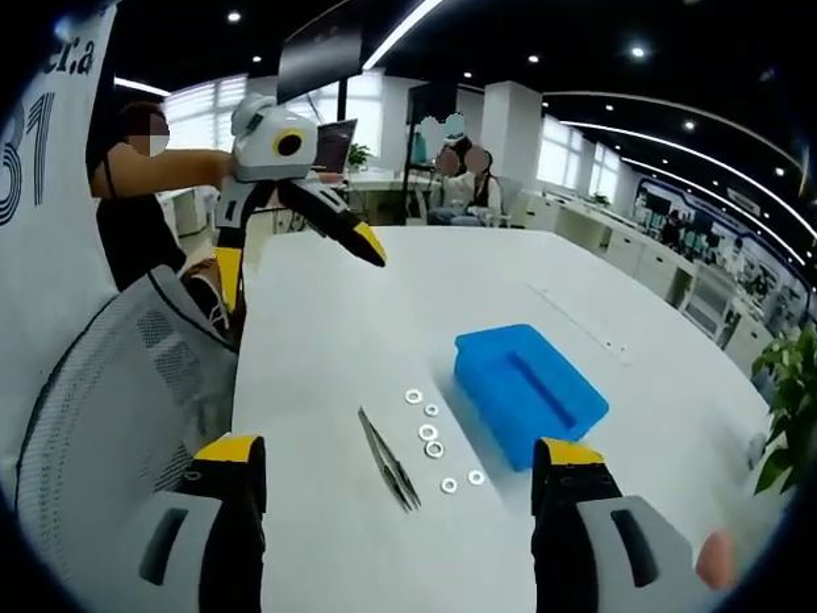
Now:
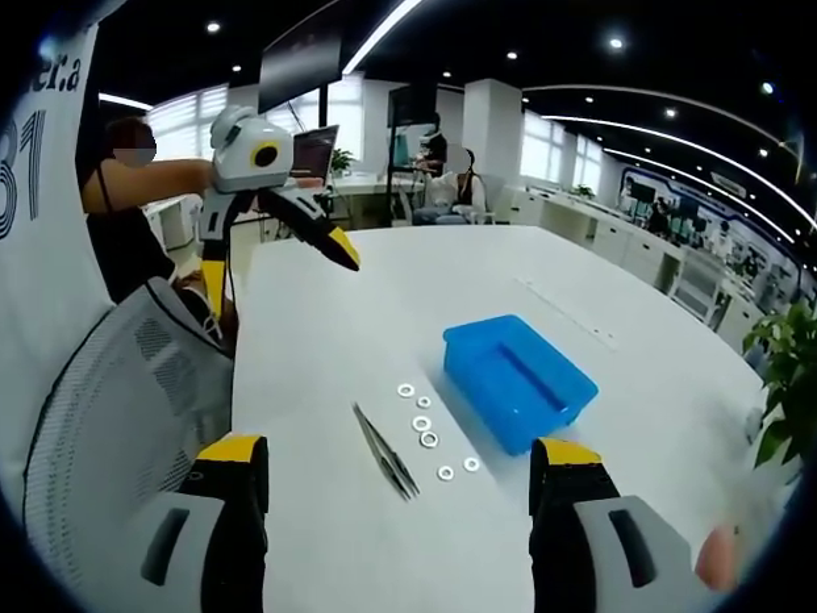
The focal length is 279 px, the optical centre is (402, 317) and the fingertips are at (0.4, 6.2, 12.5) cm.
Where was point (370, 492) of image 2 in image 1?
[371, 501]
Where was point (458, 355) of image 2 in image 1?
[469, 363]
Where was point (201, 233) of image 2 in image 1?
[218, 220]
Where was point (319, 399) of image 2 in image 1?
[324, 401]
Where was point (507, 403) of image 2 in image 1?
[516, 416]
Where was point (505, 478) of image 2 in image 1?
[510, 493]
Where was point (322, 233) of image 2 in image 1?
[347, 227]
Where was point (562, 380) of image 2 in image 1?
[573, 396]
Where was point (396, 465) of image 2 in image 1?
[399, 475]
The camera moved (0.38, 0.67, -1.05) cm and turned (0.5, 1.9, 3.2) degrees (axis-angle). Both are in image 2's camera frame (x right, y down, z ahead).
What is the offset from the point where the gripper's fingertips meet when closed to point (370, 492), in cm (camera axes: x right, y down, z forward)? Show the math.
Match in image 1: (371, 501)
Lens distortion: too large to triangulate
Estimated depth ≈ 20.8 cm
Right of the camera ≈ -2.8 cm
Down from the camera ≈ 15.3 cm
Offset = (right, down, depth) - fingertips = (-2.8, 15.3, 20.8) - (0.4, 6.2, 12.5) = (-3.2, 9.1, 8.3) cm
Is that point where the fingertips would close? no
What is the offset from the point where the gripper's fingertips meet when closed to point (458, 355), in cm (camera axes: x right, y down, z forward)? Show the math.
Match in image 1: (469, 363)
Lens distortion: small
Corrected for the turn = (469, 363) rotated by (-0.5, -1.9, -3.2) degrees = (462, 362)
Disparity in y = 362 - 355 = 7 px, too small to triangulate
Estimated depth ≈ 30.9 cm
Right of the camera ≈ 6.4 cm
Down from the camera ≈ 4.4 cm
Offset = (right, down, depth) - fingertips = (6.4, 4.4, 30.9) - (0.4, 6.2, 12.5) = (6.0, -1.8, 18.4) cm
Is that point where the fingertips would close? no
